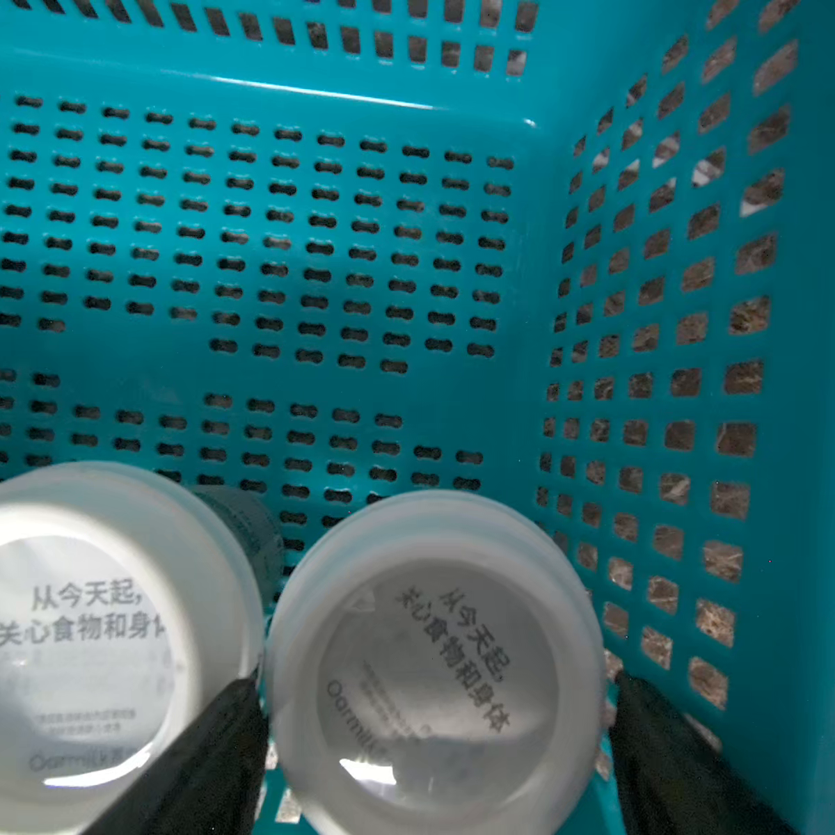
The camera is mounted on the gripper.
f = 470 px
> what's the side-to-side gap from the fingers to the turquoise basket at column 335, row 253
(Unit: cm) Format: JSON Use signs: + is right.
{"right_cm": -3.6}
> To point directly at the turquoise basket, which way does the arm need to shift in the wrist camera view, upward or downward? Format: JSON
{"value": "up"}
